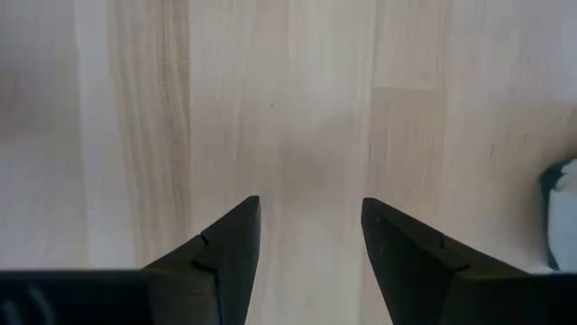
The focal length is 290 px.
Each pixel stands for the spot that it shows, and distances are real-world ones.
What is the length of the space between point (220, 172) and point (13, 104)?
3.54 inches

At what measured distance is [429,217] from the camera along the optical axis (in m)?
0.17

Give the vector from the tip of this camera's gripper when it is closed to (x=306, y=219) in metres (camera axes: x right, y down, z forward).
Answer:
(0.000, 0.013, 0.046)

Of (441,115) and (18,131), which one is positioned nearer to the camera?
(18,131)

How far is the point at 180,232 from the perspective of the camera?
0.14m

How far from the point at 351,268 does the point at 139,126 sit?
13.2 centimetres

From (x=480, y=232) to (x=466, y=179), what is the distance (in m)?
0.04

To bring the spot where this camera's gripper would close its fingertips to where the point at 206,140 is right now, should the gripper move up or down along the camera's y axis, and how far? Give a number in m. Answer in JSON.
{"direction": "up", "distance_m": 0.028}

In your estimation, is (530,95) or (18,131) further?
(530,95)

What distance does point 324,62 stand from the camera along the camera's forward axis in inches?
5.81

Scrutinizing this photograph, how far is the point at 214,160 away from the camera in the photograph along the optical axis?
14.2 cm

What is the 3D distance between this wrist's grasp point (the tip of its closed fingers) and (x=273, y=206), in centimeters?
4.5

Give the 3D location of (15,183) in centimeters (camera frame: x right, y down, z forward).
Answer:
(-11.7, 1.0, 12.6)

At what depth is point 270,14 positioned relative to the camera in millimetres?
139

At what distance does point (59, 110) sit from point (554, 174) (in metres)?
0.27

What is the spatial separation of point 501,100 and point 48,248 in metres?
0.25

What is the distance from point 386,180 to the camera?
0.16 meters

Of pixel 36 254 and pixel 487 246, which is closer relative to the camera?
pixel 36 254

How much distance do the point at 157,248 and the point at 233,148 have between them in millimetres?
61

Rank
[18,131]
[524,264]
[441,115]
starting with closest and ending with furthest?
[18,131] → [441,115] → [524,264]

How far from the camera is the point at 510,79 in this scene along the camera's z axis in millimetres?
172

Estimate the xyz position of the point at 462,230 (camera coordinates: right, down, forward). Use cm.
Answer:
(10.7, 4.3, 17.8)

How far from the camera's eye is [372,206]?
0.10m

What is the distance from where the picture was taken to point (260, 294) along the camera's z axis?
155mm

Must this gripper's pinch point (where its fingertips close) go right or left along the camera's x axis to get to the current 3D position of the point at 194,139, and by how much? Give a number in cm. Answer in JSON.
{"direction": "left", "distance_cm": 5.4}

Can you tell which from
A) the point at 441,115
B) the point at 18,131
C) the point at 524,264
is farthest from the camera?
the point at 524,264

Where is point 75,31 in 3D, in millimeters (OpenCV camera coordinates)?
(-90, -55, 124)
